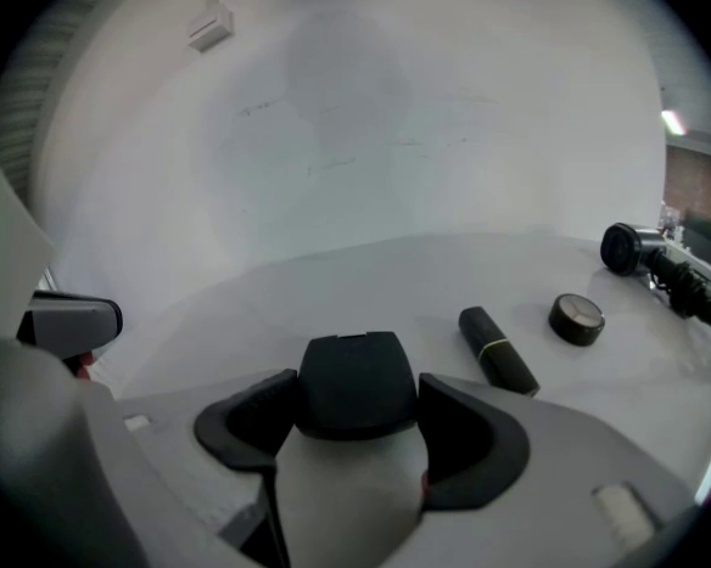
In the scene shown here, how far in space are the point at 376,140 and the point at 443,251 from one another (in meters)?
0.23

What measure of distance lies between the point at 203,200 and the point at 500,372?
536 mm

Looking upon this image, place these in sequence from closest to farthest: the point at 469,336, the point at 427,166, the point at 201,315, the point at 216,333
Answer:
1. the point at 469,336
2. the point at 216,333
3. the point at 201,315
4. the point at 427,166

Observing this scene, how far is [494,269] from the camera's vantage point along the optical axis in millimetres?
199

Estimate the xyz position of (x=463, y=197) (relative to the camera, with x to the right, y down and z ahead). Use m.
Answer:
(0.213, -0.171, 0.311)

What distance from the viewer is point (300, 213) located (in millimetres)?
337

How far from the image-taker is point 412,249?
0.30 metres

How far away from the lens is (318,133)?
0.27 meters

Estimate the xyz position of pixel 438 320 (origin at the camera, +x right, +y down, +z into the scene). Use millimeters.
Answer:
(74, 33, 153)

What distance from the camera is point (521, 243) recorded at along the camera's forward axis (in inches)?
9.55

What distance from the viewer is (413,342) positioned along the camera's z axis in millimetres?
139

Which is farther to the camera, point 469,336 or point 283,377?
point 469,336

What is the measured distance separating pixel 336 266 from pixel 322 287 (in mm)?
61

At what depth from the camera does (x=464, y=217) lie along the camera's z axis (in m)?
0.33

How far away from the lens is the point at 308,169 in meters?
0.30

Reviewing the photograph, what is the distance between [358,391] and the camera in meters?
0.10

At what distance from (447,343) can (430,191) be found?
29.5 cm

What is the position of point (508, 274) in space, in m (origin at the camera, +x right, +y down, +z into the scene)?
(0.185, -0.012, 0.184)

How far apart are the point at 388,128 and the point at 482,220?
0.26 m

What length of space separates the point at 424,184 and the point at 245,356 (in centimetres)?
38.0

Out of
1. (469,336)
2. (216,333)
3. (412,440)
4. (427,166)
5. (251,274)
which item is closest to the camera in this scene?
(412,440)

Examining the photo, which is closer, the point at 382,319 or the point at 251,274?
the point at 382,319

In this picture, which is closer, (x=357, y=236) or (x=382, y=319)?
(x=382, y=319)
